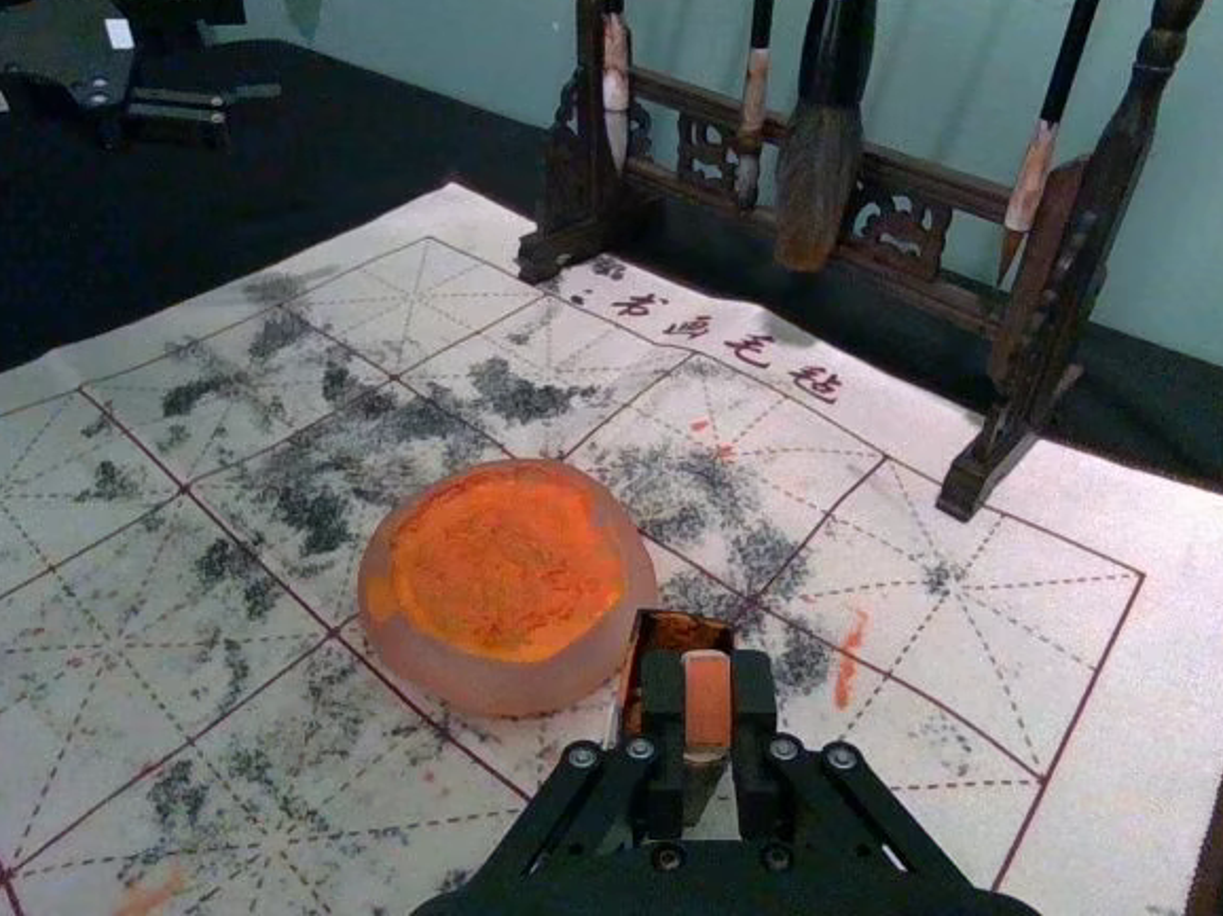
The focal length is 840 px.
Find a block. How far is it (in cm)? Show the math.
Position in the image: (707, 701)
Opposite edges: (707, 650), (707, 762)
Size in pixels = 762 - 650 = 112 px
True size ~ 1.9 cm
Distance from the camera = focal length * true size / size in pixels = 840 * 1.9 / 112 = 14.2 cm
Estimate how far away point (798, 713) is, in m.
0.240
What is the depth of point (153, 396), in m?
0.355
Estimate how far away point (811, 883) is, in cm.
9.6
